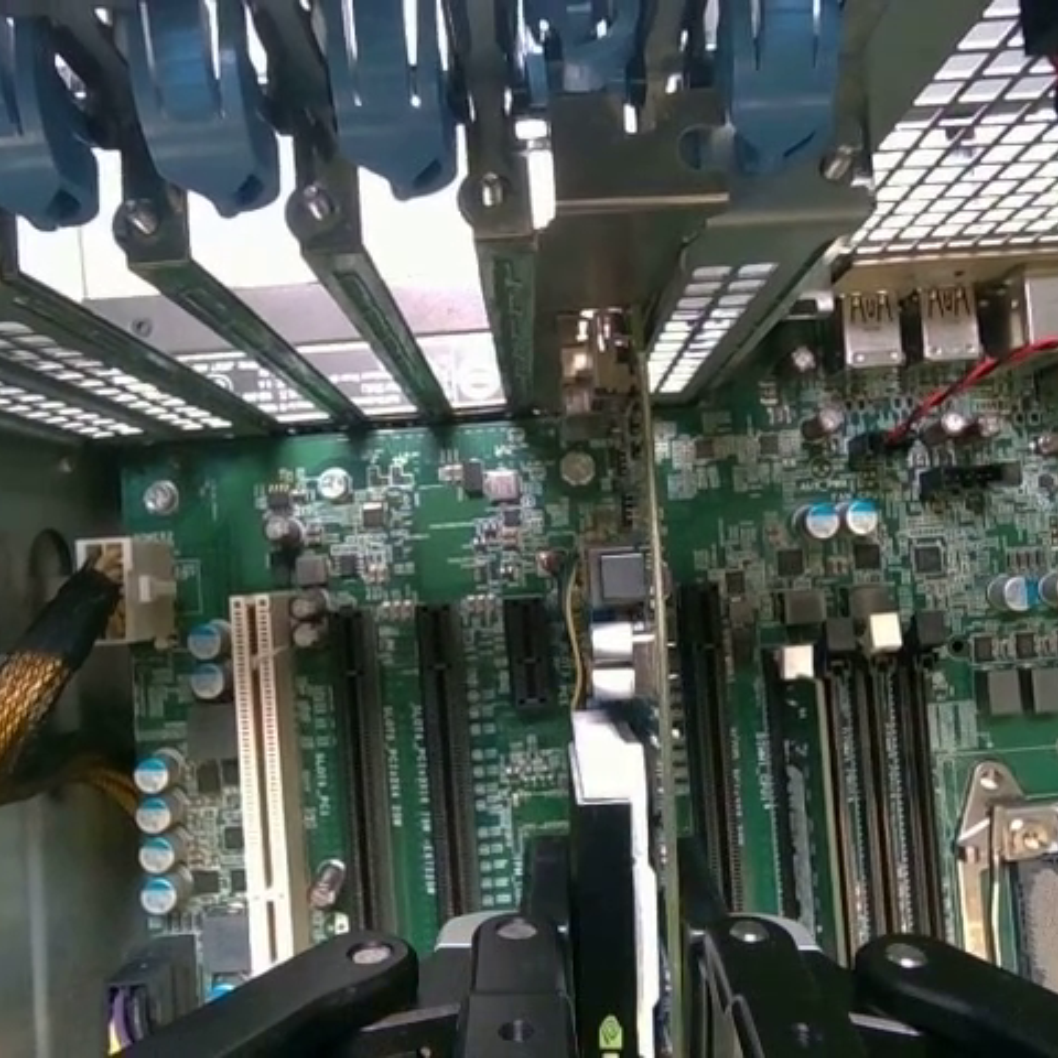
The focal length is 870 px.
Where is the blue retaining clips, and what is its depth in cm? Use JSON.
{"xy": [199, 100], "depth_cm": 8.6}
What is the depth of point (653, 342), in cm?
14.9
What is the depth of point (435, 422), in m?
0.21
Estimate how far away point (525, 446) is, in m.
0.21
